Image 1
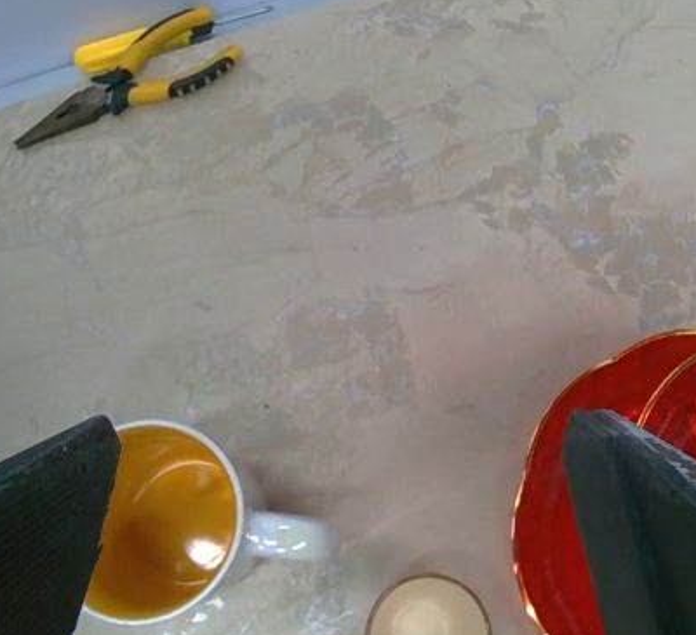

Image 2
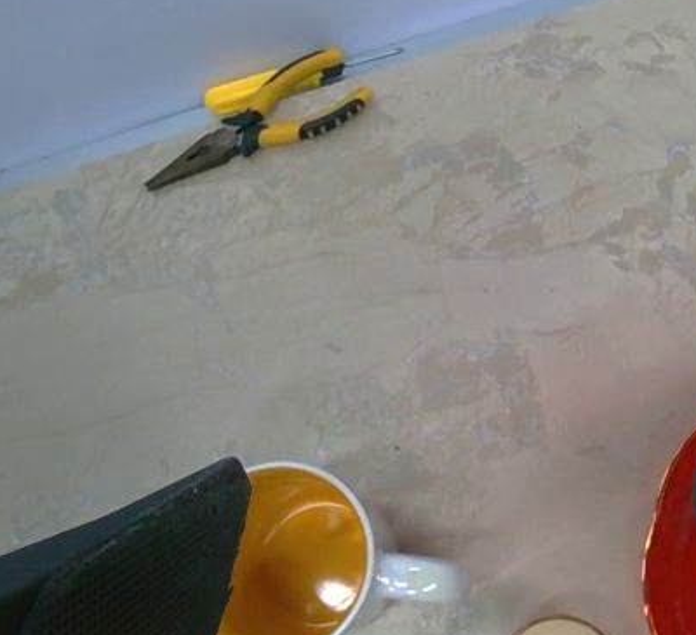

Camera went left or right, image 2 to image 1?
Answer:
right
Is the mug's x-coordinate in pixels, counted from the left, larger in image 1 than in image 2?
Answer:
no
